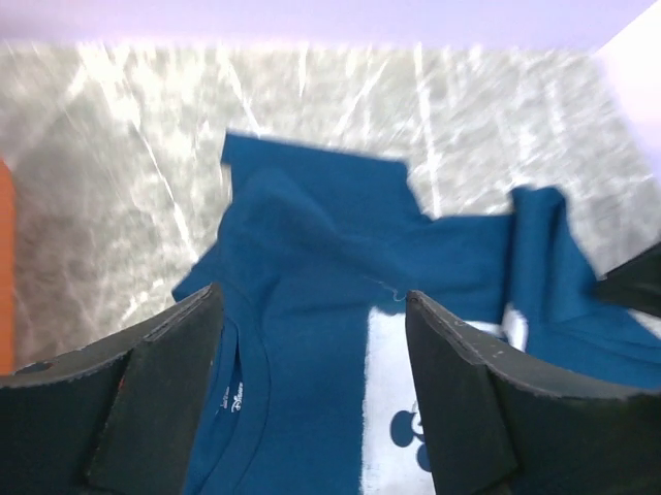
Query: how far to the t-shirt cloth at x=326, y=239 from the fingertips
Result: Roughly 20.9 centimeters.
